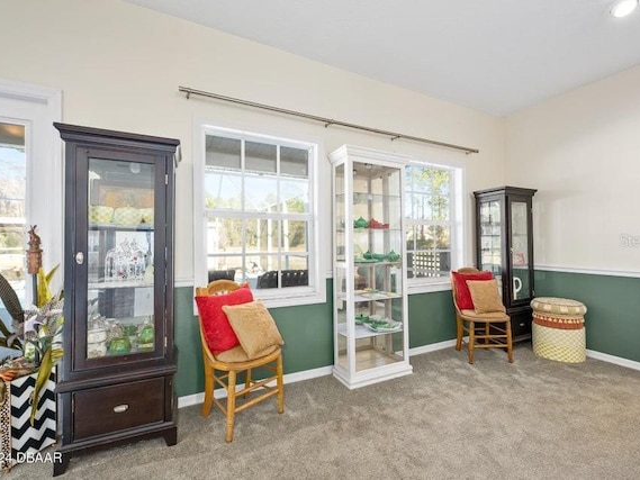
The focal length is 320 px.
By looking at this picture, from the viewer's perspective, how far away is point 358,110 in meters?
3.21

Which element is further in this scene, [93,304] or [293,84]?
[293,84]

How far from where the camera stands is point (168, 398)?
1.97 metres

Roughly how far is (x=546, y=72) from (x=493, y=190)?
1.25 metres

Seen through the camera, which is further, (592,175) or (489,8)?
(592,175)

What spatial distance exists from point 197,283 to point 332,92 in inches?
83.8

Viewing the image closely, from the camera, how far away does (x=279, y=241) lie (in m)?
2.96

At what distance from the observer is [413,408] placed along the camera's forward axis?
7.61ft

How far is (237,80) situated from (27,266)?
77.2 inches

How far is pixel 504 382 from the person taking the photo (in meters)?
2.70

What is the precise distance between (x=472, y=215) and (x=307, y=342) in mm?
2576

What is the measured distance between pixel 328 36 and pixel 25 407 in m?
3.24

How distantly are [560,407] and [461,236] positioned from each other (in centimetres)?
203

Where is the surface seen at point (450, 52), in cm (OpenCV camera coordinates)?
(116, -167, 281)

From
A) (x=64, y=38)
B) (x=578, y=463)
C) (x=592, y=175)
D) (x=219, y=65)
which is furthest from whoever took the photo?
(x=592, y=175)

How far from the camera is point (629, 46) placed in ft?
8.81

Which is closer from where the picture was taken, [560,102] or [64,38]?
[64,38]

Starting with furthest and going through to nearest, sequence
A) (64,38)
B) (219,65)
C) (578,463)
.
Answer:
(219,65), (64,38), (578,463)

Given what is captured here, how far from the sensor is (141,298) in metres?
2.02

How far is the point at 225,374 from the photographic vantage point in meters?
2.56

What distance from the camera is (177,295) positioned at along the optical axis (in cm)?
247

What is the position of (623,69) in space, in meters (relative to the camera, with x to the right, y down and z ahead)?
(2.98, -1.67, 3.04)

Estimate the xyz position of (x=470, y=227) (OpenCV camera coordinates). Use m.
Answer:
(1.88, -0.15, 3.91)
